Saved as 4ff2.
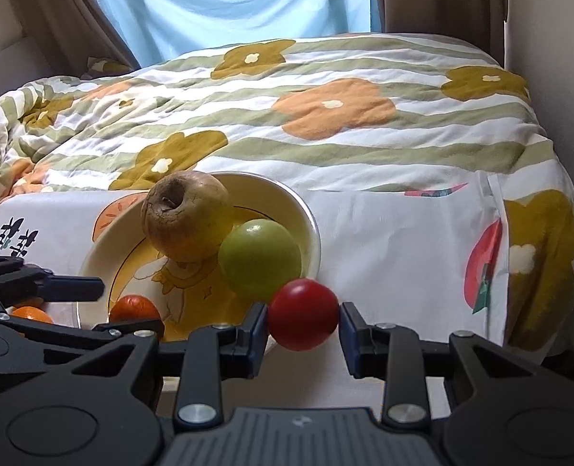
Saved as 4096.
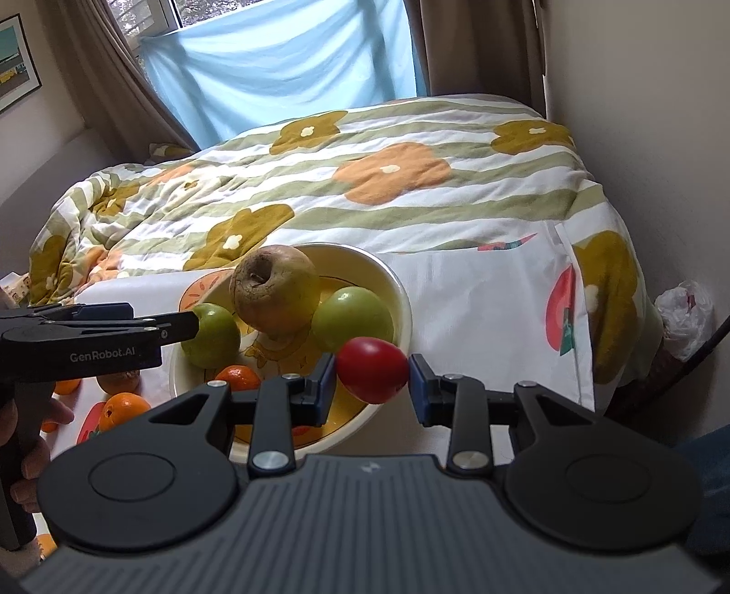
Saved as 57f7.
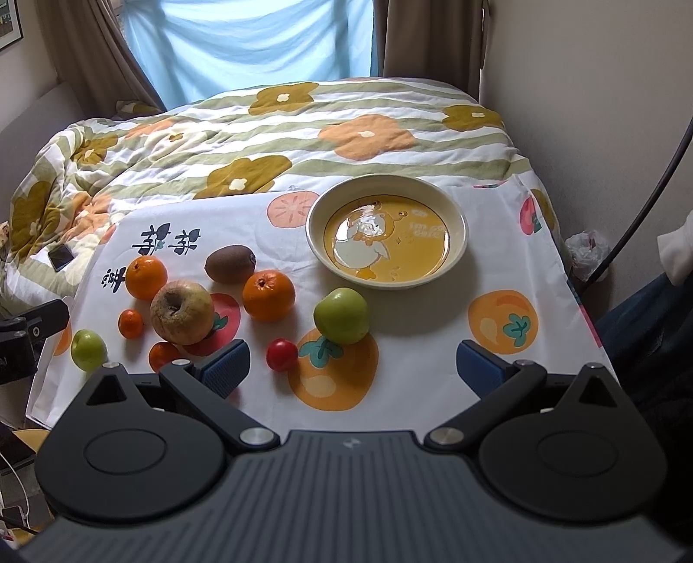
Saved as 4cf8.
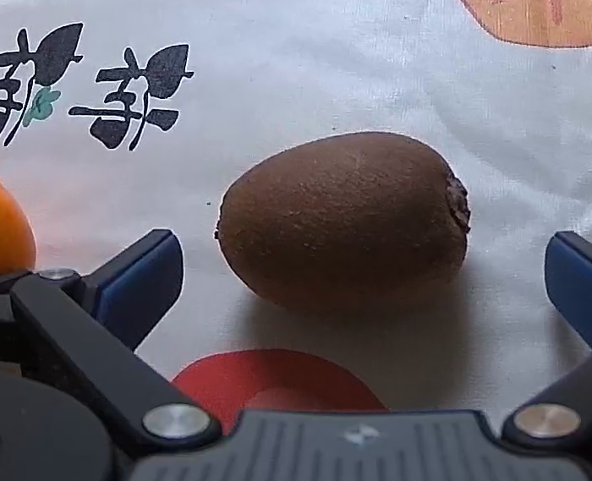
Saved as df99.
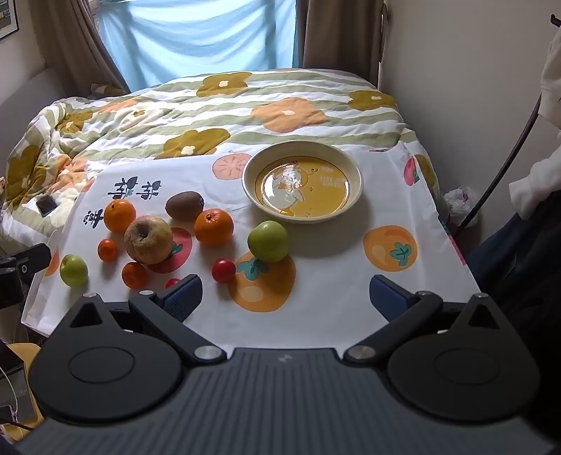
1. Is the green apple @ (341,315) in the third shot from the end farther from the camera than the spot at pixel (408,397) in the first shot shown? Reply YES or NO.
YES.
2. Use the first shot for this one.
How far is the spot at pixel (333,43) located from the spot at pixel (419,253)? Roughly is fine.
38 inches.
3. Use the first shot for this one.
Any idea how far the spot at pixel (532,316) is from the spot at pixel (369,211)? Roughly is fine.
13 inches.
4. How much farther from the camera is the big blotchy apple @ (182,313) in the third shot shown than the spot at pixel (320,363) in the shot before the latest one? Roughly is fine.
5 inches.
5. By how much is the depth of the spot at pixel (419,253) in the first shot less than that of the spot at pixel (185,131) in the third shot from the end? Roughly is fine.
31 inches.
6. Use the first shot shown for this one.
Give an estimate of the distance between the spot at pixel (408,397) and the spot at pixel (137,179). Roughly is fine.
32 inches.
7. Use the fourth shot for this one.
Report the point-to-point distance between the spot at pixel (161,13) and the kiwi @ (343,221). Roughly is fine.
6 inches.
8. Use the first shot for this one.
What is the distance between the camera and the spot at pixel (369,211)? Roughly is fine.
12 inches.
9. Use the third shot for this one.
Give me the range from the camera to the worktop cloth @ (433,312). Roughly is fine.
14 inches.
